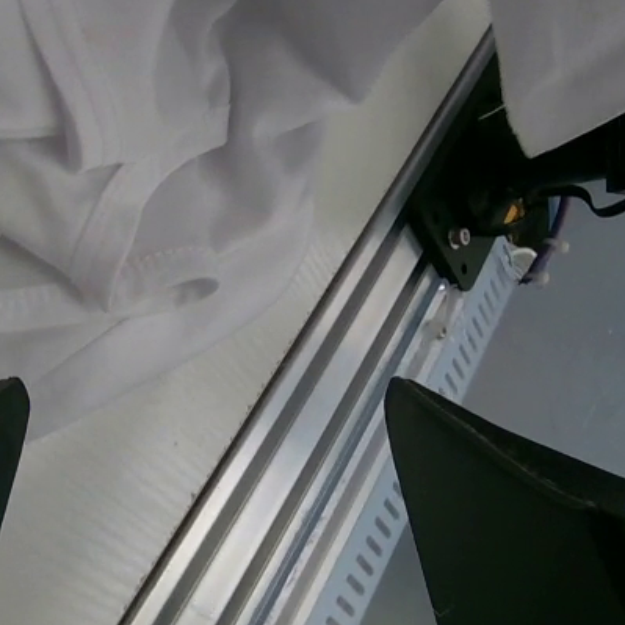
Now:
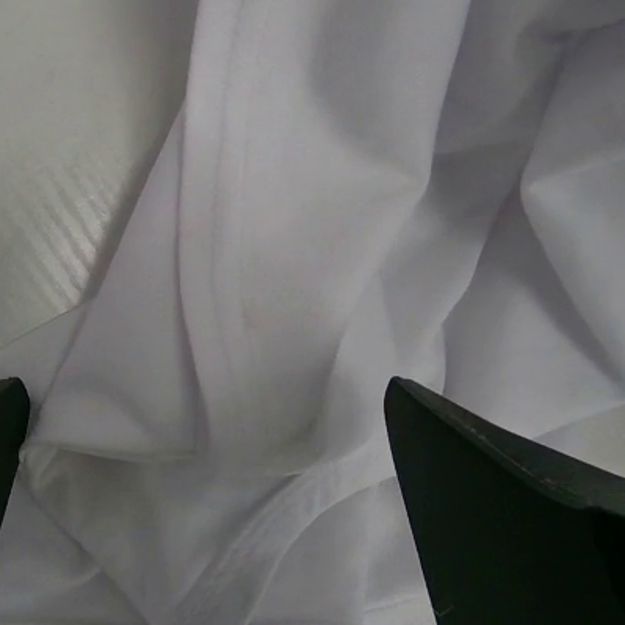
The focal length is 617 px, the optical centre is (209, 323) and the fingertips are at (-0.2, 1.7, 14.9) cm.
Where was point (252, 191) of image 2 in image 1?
out of view
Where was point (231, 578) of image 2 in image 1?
[108, 222]
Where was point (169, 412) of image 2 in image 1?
[33, 99]
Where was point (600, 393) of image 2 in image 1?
[338, 97]
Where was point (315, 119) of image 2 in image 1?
out of view
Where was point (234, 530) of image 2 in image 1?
[101, 188]
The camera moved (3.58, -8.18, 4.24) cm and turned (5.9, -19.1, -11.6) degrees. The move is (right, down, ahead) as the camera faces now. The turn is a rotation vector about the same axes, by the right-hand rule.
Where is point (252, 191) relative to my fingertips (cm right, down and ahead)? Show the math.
Match in image 1: out of view, so can't triangulate
Depth ≈ 16.0 cm
Right of the camera = (x - centre x) * depth / focal length = (252 - 209) * 16.0 / 617 = 1.1 cm
Down from the camera = (y - centre y) * depth / focal length = (191 - 323) * 16.0 / 617 = -3.4 cm
From the fingertips = (right, down, depth) - fingertips = (1.1, -3.4, 16.0) - (-0.2, 1.7, 14.9) = (1.3, -5.1, 1.1) cm
Between the fingers? no
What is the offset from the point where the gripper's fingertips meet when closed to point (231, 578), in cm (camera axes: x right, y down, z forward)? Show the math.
Match in image 1: (108, 222)
Lens distortion: small
Corrected for the turn = (108, 222) rotated by (-5.9, 19.1, 11.6) degrees = (330, 289)
Shift in y = 289 - 578 = -289 px
Pixels from centre = 289 - 323 = -34 px
Depth = (focal length * move down - pixels from centre * move ahead) / shift = (617 * (-8.18) - (-34) * 4.24) / (-289) = (-5047.06 - (-144.16)) / (-289) = -4902.9 / (-289) = 17.0 cm
Right of the camera = (x - centre x) * depth / focal length = (231 - 209) * 17.0 / 617 = 0.6 cm
Down from the camera = (y - centre y) * depth / focal length = (578 - 323) * 17.0 / 617 = 7.0 cm
From the fingertips = (right, down, depth) - fingertips = (0.6, 7.0, 17.0) - (-0.2, 1.7, 14.9) = (0.8, 5.3, 2.1) cm
Between the fingers? no
